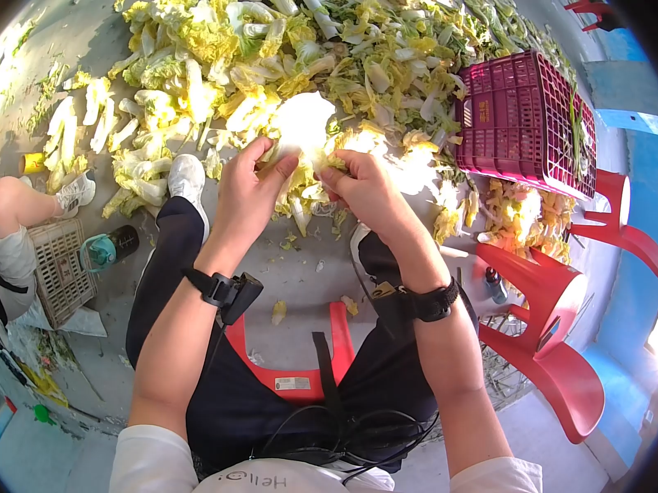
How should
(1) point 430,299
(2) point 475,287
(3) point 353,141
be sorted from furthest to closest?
(2) point 475,287 → (3) point 353,141 → (1) point 430,299

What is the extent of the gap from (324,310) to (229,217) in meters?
0.706

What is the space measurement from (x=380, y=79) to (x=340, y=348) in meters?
0.820

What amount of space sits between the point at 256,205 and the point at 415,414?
0.408m

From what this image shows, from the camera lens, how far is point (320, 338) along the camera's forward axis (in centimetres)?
60.8

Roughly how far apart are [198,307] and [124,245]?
0.656 metres

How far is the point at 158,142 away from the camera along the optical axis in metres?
0.640

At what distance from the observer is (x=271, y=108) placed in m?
0.687

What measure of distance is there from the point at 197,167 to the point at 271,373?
2.032ft

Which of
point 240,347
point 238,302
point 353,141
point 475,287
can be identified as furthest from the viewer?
point 475,287

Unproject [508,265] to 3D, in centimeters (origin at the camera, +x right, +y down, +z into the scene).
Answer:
(71.1, 6.8, 80.9)

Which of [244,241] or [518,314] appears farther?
[518,314]

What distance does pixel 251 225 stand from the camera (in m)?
0.268

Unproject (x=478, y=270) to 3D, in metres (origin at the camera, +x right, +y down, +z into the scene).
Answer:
(0.679, 0.102, 0.993)

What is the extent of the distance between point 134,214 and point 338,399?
2.857 ft

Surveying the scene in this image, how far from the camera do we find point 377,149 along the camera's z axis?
77.1 cm

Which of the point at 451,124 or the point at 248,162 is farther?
the point at 451,124

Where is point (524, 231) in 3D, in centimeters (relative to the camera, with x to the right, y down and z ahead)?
(90.1, -7.8, 90.0)

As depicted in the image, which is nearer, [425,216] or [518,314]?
[425,216]

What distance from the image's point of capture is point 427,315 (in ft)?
0.858

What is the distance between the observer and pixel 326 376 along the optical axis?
46.7 centimetres

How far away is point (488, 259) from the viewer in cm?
91.5

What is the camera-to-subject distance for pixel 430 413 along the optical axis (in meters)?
0.342
